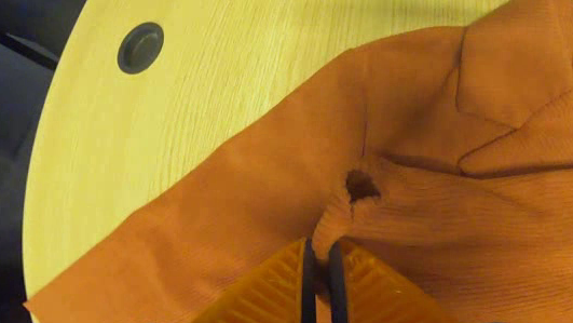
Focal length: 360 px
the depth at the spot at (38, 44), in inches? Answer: 16.6in
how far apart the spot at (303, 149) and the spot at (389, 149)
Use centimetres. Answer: 5.0cm
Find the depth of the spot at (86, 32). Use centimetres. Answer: 30.9cm
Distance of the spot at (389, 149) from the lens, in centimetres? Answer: 18.9cm
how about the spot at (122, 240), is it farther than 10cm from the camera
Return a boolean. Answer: true
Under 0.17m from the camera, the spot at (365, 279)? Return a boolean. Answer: true
